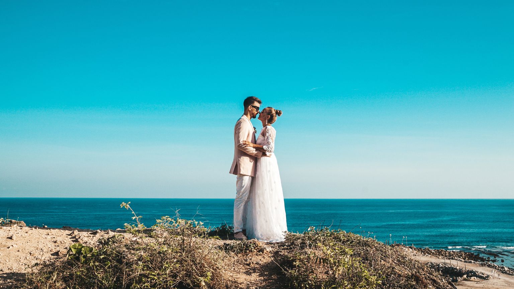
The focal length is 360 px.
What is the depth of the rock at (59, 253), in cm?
646.7
